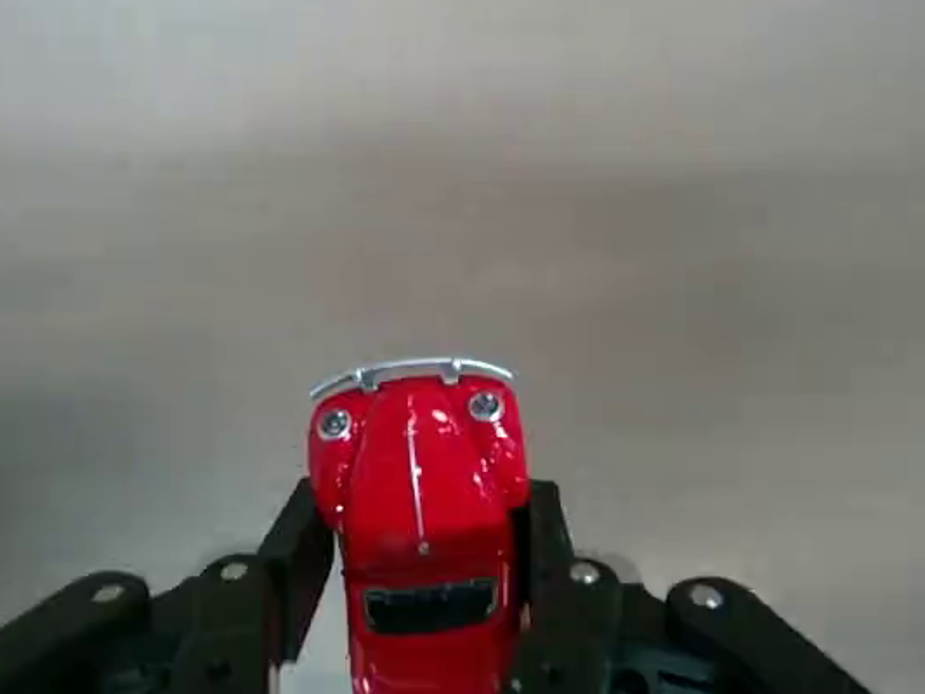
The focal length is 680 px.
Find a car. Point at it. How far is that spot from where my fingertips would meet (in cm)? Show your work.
Where the fingertips would meet: pixel (430, 512), depth ~ 15.6 cm
Car: pixel (419, 500), depth ~ 12.6 cm
Forward = object depth - fingertip depth = 12.6 - 15.6 = -3.0 cm
Right of the fingertips ~ -0.1 cm
Down from the fingertips ~ -1.2 cm
Straight-line distance = sqrt(forward**2 + right**2 + down**2) = sqrt((-3.0)**2 + (-0.1)**2 + (-1.2)**2) = 3.2 cm
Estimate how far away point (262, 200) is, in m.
0.274
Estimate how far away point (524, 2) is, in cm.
25.1
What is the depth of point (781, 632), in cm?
9.2
